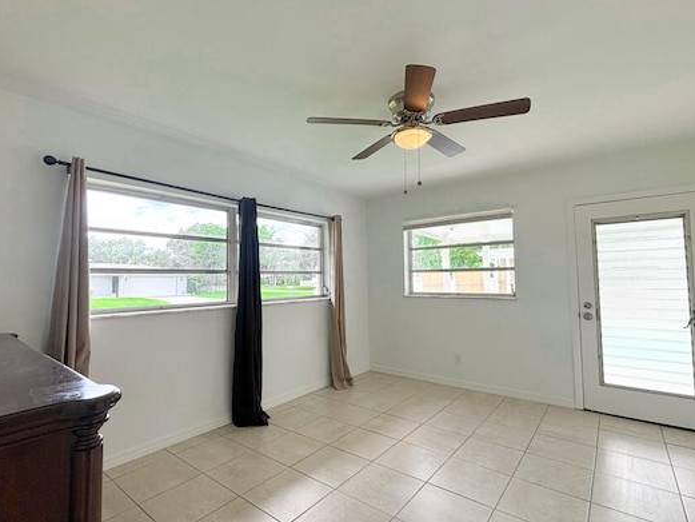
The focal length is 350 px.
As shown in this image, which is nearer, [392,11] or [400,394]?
[392,11]

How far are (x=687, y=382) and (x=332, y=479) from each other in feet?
10.1

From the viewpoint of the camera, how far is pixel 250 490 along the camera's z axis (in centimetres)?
213

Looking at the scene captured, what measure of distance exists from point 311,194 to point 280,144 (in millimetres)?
1148

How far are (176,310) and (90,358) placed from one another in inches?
26.7

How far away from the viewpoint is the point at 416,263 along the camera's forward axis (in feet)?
15.4

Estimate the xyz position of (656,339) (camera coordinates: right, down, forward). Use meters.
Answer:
(2.72, 0.70, 3.13)

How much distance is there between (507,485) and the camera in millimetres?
2210

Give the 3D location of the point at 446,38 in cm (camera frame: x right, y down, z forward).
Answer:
(48, -109, 173)

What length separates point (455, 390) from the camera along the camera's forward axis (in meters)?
4.08

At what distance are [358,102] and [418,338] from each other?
10.4 feet

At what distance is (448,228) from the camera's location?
4.43m

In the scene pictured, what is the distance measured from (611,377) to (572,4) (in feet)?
10.5

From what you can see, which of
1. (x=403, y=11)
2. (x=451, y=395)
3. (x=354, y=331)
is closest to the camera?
(x=403, y=11)

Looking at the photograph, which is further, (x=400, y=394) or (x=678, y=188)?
(x=400, y=394)

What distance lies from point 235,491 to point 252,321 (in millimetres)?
1358

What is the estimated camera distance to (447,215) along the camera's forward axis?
4345mm

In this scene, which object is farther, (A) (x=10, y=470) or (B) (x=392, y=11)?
(B) (x=392, y=11)

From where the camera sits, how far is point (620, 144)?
10.3ft

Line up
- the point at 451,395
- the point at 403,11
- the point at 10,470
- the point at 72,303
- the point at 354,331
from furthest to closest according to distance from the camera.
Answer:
the point at 354,331
the point at 451,395
the point at 72,303
the point at 403,11
the point at 10,470

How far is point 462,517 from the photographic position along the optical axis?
1914 mm

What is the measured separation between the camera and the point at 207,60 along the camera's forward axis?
73.3 inches

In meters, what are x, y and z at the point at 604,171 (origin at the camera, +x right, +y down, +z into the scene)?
(2.46, -0.86, 3.41)
